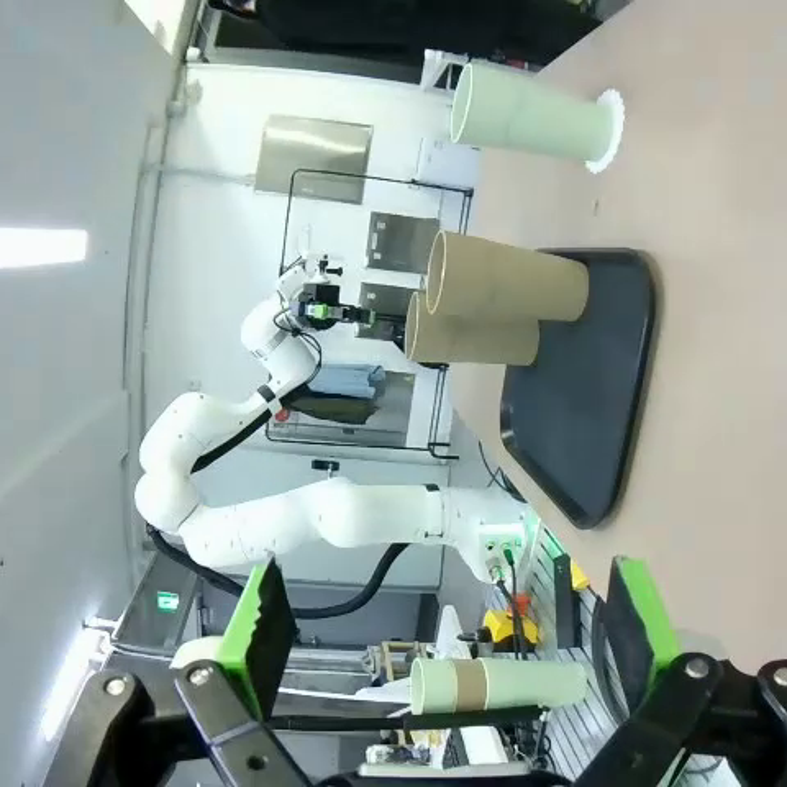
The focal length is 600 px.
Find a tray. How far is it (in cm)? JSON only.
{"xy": [581, 412], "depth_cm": 58.9}
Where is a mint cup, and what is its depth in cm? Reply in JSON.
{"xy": [533, 113], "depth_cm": 53.2}
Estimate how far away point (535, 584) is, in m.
1.024
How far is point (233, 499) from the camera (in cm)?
437.3
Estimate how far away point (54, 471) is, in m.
2.883
